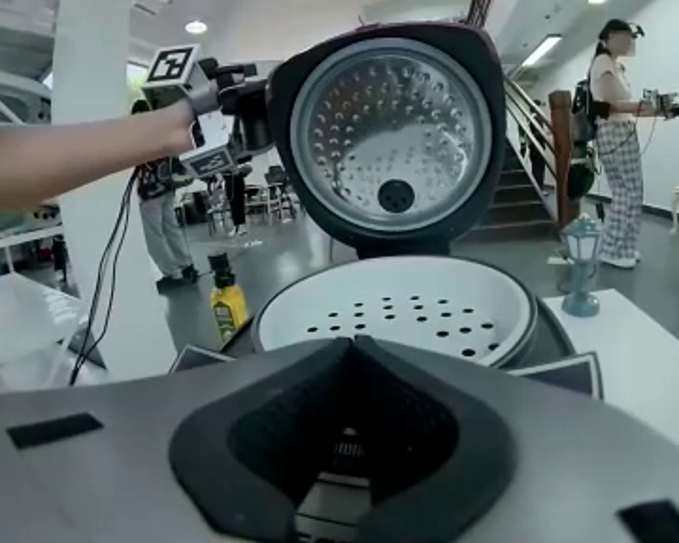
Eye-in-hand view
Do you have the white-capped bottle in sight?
no
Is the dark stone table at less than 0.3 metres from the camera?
can't see any dark stone table
